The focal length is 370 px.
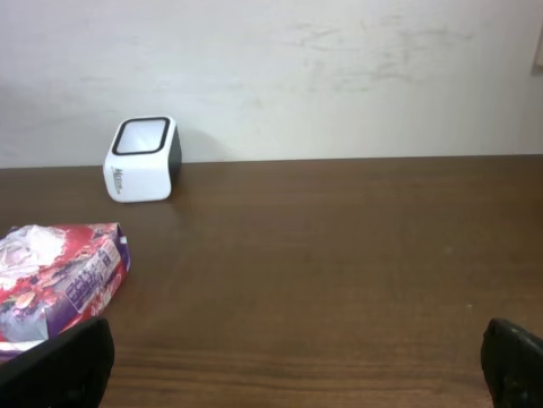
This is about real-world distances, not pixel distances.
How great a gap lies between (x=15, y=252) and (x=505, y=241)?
48.5 centimetres

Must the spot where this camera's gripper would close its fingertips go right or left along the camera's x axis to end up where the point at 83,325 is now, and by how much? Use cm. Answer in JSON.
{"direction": "left", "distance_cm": 4.9}

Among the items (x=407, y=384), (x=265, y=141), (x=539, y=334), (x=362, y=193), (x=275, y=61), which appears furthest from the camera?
(x=265, y=141)

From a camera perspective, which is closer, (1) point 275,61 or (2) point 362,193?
(2) point 362,193

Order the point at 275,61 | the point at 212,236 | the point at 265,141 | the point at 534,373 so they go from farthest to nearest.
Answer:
the point at 265,141
the point at 275,61
the point at 212,236
the point at 534,373

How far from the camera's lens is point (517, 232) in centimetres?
40.2

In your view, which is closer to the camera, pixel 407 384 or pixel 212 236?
pixel 407 384

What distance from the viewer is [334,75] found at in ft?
1.831

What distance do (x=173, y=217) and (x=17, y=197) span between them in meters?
0.272

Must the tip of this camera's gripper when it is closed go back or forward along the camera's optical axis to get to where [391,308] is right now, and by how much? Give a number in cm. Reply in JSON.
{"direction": "forward", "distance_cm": 22.7}

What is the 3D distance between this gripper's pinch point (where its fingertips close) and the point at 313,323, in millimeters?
232

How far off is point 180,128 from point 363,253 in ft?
1.266

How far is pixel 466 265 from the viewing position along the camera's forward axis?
36.1 cm

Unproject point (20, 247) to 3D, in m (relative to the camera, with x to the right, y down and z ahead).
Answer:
(-0.222, 0.039, 0.337)

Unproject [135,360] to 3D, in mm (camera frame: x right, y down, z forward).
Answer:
(-108, 125, 297)

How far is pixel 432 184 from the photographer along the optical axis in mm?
521

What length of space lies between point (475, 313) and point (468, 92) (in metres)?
0.382

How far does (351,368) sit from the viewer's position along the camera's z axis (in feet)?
0.897

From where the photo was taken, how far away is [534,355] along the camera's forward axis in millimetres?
71

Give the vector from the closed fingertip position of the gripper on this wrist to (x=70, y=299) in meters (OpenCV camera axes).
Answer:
(-0.163, 0.041, 0.202)

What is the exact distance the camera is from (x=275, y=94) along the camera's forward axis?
1.906 ft

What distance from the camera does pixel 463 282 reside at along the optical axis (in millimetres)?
341

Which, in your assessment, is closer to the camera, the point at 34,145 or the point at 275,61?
the point at 275,61

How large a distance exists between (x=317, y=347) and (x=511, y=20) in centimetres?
52.2

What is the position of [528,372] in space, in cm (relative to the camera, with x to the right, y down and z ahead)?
(5.4, 3.5, 7.3)

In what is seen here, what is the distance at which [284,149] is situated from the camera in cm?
62.4

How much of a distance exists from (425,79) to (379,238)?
28.8cm
